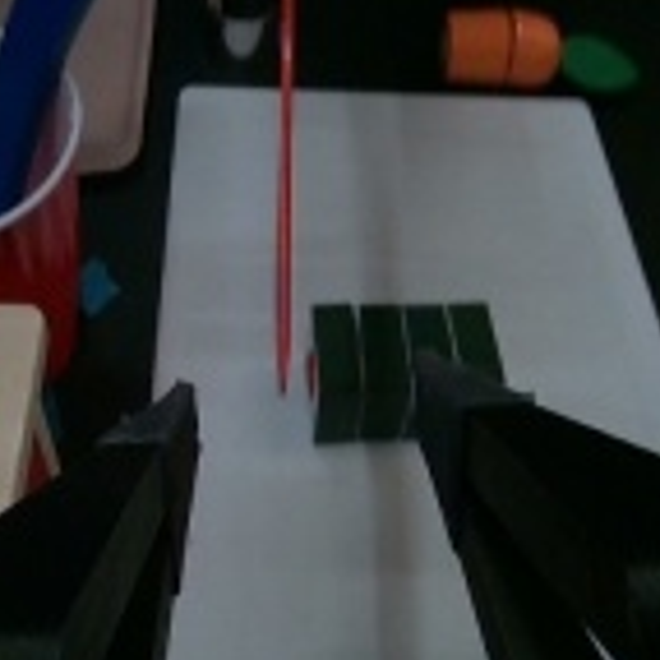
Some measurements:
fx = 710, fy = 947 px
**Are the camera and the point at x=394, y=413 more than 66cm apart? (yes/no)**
no

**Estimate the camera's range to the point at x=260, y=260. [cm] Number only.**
39.9

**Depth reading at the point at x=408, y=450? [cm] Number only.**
35.3

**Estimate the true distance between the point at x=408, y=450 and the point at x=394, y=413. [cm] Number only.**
2.1

